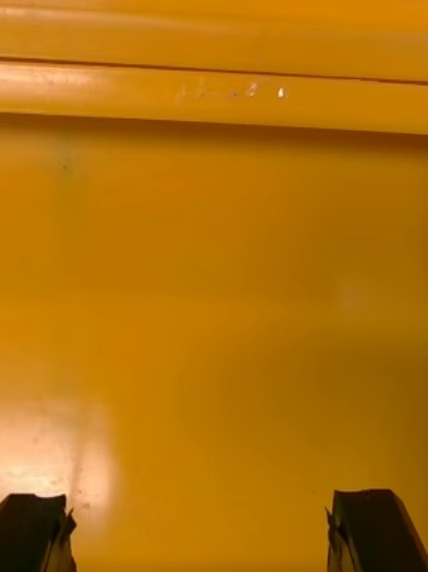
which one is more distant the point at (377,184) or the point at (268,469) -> the point at (268,469)
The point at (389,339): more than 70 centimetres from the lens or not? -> no
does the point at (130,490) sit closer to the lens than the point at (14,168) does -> no
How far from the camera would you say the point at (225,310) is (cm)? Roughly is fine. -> 27 centimetres
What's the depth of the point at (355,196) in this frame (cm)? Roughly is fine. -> 25 centimetres
